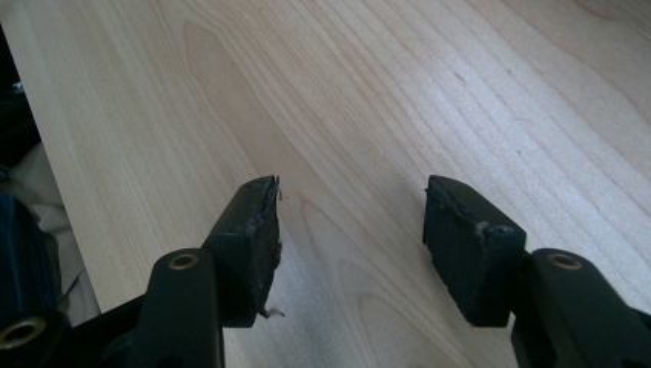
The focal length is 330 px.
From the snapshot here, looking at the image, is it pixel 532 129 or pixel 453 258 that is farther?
pixel 532 129

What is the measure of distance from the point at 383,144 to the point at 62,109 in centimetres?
21.7

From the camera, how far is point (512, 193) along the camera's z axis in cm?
11.7

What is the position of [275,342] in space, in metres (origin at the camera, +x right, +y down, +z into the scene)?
(-0.021, 0.067, 0.140)

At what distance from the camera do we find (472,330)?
11.5 centimetres

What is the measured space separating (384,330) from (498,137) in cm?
8.3

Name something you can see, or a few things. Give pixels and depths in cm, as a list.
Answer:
- table (399,92): 13.8 cm

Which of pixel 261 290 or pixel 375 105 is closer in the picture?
pixel 261 290

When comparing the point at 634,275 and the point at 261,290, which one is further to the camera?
the point at 634,275

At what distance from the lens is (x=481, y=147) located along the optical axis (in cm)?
12.3

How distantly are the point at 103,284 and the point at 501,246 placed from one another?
19.9cm

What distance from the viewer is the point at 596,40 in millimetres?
115

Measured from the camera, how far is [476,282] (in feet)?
0.237

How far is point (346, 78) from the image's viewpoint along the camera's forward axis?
0.147 m

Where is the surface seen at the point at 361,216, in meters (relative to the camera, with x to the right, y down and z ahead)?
(0.015, 0.013, 0.135)

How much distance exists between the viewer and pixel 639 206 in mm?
104

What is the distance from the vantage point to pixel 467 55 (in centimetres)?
13.0

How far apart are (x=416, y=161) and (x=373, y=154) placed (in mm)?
18
